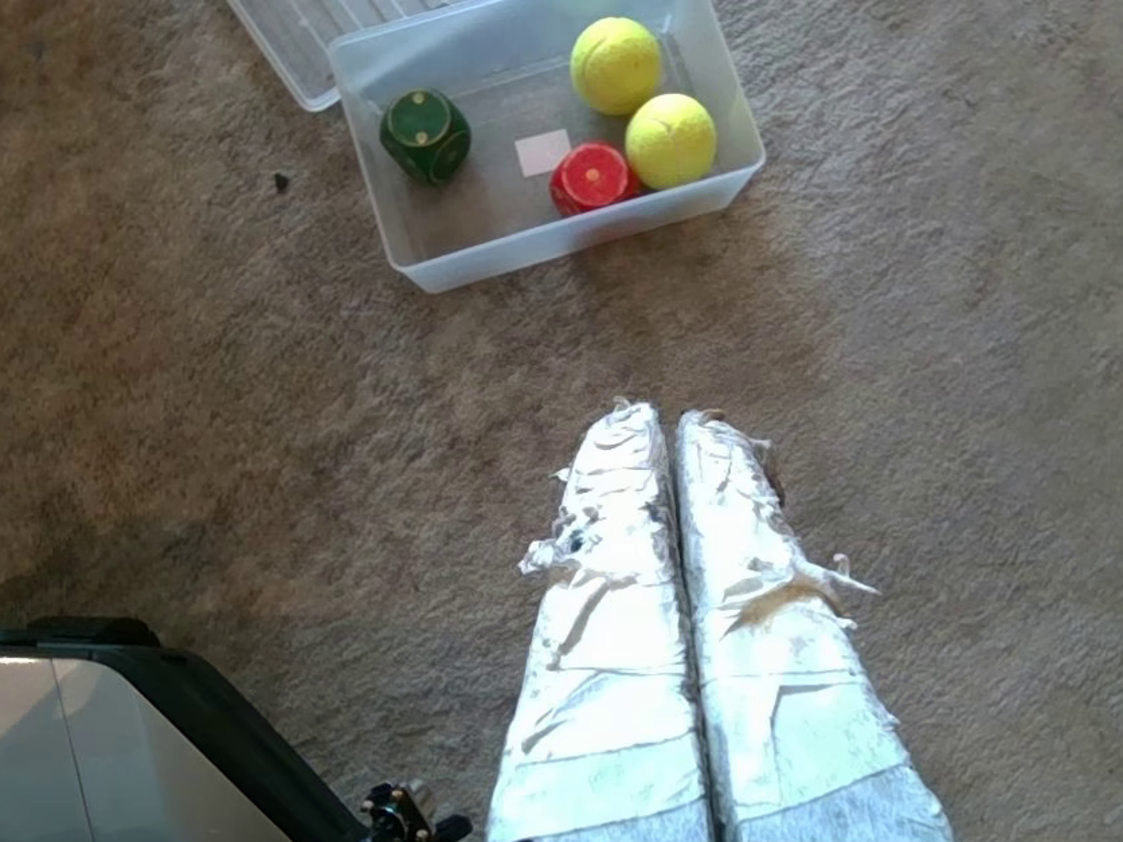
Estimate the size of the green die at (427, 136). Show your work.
True span ~ 6.3 cm
Edge pixels: (395, 100), (458, 169)
Span in the image = sqrt((458 - 395)**2 + (169 - 100)**2) = 93 px
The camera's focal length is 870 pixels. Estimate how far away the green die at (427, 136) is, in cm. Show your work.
Depth = focal length * true span / span in the image = 870 * 6.3 / 93 = 58.9 cm
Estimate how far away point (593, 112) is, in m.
0.664
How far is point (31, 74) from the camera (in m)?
0.671
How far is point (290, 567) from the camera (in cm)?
62.6
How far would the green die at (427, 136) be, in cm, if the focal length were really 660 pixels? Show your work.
Depth = focal length * true span / span in the image = 660 * 6.3 / 93 = 44.7 cm
